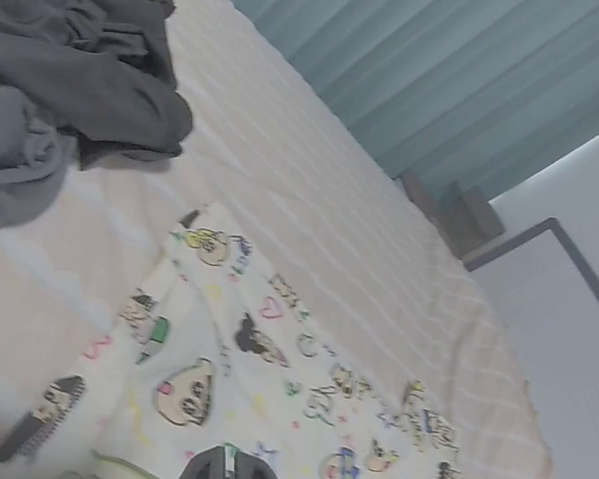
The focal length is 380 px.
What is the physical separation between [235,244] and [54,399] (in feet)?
0.71

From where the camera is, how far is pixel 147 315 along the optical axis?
0.23 meters

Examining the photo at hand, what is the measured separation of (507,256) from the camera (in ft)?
4.80

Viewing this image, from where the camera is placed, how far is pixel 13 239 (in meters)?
0.18

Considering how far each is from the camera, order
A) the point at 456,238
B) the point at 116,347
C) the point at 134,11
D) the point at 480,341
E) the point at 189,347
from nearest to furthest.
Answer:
the point at 116,347
the point at 189,347
the point at 134,11
the point at 480,341
the point at 456,238

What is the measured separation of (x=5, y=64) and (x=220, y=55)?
0.55 meters

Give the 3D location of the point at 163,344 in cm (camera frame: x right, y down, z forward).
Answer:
(-8.7, 6.8, 22.6)

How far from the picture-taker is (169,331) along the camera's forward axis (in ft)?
0.77

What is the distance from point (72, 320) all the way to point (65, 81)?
0.480 ft

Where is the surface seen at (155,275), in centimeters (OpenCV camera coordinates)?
(-10.0, 2.5, 25.0)

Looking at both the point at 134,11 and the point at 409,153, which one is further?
the point at 409,153

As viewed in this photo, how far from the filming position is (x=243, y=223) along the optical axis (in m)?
0.40

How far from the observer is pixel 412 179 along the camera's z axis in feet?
5.63

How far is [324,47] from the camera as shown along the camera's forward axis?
134.8cm

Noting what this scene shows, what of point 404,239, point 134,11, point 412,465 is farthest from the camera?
point 404,239

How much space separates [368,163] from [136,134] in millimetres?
979

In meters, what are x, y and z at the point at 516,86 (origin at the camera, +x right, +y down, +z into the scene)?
(0.907, -0.626, 1.426)

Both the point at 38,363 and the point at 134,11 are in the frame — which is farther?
the point at 134,11

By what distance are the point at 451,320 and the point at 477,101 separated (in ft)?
3.44

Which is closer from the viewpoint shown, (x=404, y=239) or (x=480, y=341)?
(x=480, y=341)

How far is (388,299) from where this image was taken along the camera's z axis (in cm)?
64.8

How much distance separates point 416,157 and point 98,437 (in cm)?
170.3

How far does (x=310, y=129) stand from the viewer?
847 mm
